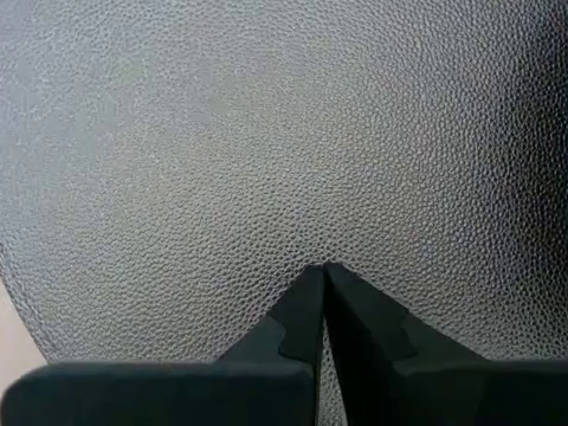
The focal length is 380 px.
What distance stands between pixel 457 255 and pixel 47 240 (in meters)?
0.114

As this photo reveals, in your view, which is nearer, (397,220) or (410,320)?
(410,320)

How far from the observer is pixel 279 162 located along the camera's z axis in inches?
4.22

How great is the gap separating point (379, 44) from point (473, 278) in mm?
71

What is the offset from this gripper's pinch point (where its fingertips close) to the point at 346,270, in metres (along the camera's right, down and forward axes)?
(0.004, -0.006, -0.012)

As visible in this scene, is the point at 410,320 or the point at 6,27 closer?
the point at 410,320

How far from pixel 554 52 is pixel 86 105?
136 millimetres

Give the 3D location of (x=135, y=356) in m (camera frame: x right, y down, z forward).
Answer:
(-0.041, 0.040, 0.106)

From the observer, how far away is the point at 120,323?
4.19 inches

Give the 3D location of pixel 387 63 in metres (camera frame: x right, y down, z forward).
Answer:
(0.029, -0.042, 0.107)

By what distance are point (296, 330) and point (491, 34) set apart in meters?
0.100

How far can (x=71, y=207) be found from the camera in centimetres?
10.7

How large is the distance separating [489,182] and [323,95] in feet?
0.173

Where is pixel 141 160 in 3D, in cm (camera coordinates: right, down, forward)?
(-4.0, -1.5, 10.7)

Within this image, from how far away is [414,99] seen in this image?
0.349 ft

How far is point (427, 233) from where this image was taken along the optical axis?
0.105m

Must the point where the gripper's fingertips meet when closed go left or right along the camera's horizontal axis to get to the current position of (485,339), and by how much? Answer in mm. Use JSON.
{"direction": "right", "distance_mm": 44}

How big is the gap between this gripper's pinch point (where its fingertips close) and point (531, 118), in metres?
0.077

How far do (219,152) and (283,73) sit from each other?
0.029 metres

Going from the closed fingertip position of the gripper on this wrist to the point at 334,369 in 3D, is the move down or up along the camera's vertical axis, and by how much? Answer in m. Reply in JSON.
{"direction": "down", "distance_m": 0.021}

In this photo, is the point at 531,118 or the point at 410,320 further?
the point at 531,118

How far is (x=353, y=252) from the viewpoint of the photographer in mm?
106

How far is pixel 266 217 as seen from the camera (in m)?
0.107

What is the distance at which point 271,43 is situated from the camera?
109 mm

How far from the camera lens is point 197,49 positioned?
108 millimetres
